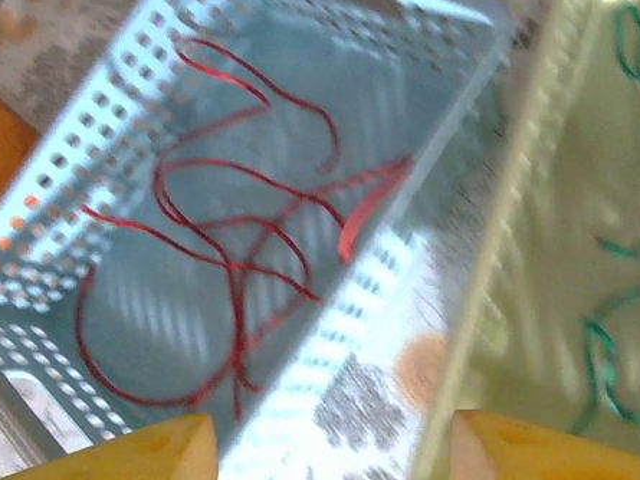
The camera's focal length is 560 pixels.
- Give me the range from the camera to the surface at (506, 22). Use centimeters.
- around 23.5 cm
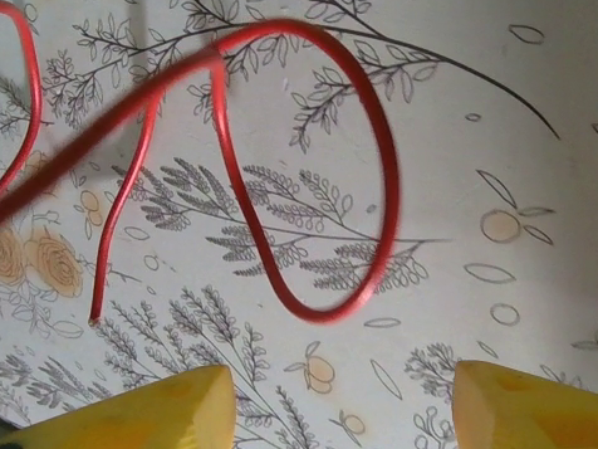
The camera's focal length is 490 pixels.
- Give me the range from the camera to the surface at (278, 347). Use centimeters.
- around 15.9 cm
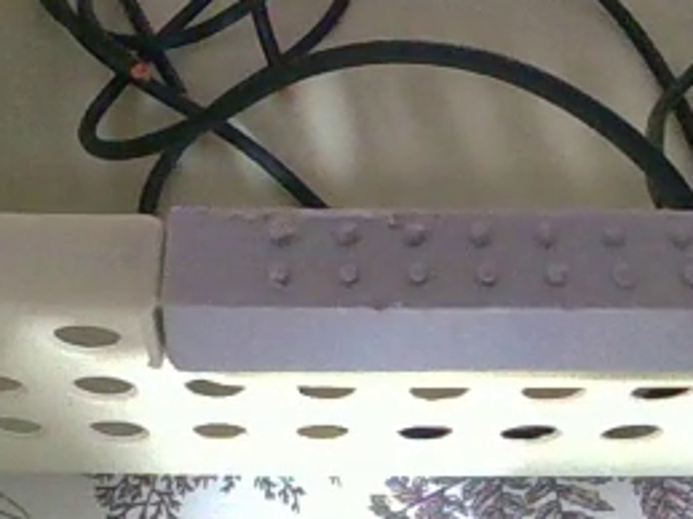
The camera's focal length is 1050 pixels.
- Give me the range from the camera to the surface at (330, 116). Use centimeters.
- around 21.0 cm
